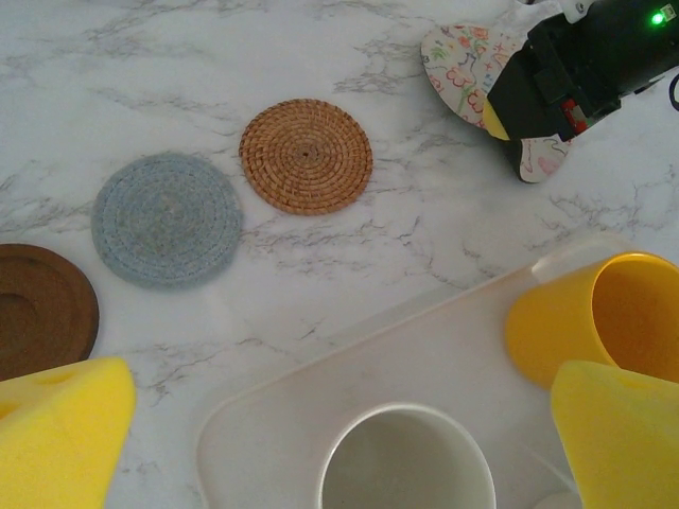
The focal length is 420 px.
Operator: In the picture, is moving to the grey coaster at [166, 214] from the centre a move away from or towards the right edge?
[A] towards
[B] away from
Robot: [B] away from
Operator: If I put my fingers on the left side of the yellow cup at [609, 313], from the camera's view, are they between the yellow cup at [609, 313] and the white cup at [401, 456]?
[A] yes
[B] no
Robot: [A] yes
